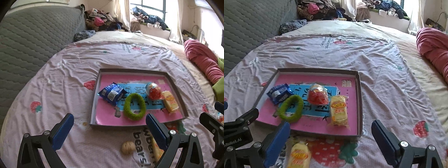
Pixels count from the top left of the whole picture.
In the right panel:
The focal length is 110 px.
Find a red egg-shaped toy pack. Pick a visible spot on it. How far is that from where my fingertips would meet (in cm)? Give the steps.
Where the fingertips would meet: at (332, 121), depth ≈ 12.9 cm
Red egg-shaped toy pack: at (318, 96), depth ≈ 26.7 cm
Ahead = object depth − fingertip depth = 26.7 − 12.9 = 13.8 cm
Right of the fingertips ≈ -3.2 cm
Down from the fingertips ≈ -2.4 cm
Distance = √(ahead² + right² + down²) = √(13.8² + (-3.2)² + (-2.4)²) = 14.4 cm
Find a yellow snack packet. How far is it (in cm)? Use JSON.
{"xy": [339, 111], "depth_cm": 25.6}
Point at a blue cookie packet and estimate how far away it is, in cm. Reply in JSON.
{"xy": [279, 93], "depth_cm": 30.5}
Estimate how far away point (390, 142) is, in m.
0.073
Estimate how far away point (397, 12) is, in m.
1.742
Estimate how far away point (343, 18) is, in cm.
154.4
